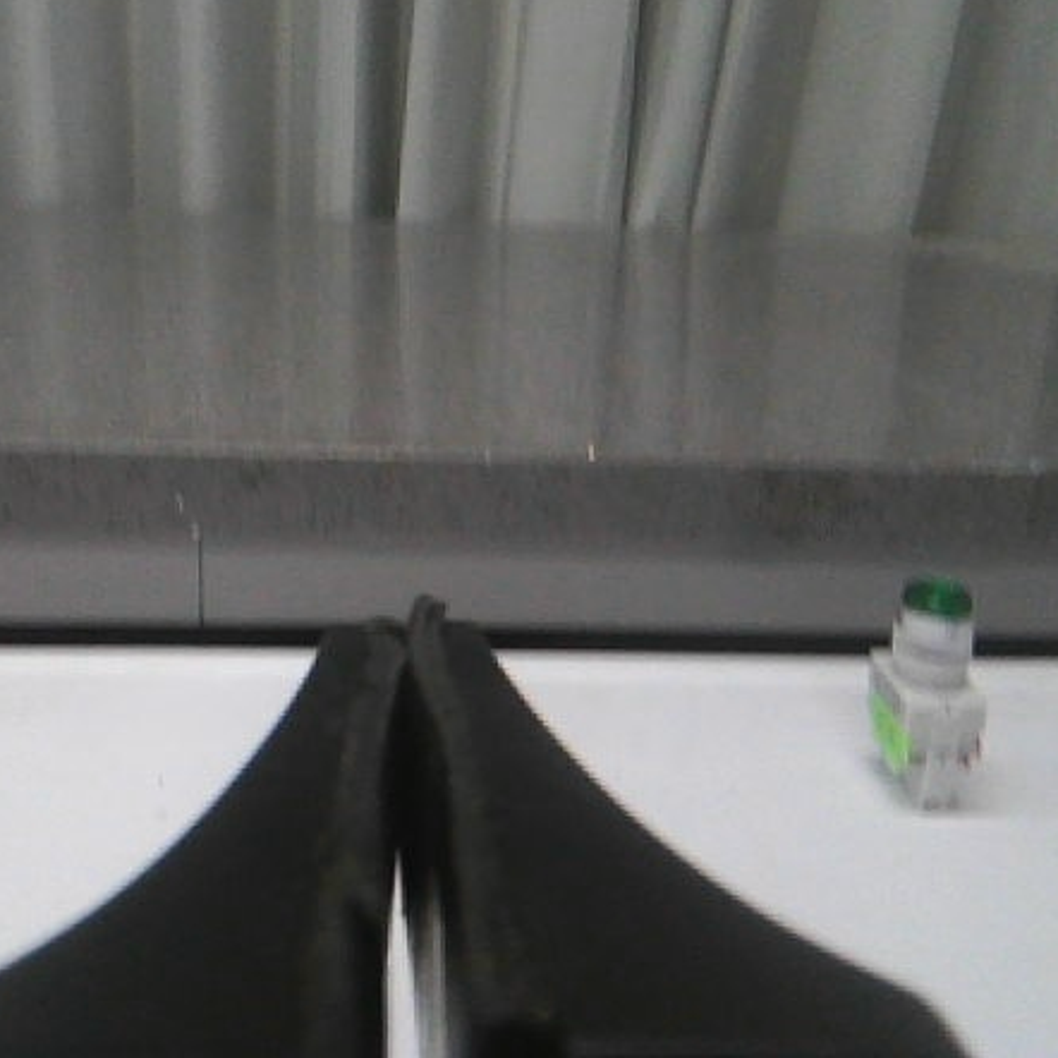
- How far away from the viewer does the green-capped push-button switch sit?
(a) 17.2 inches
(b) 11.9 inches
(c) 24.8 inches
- a
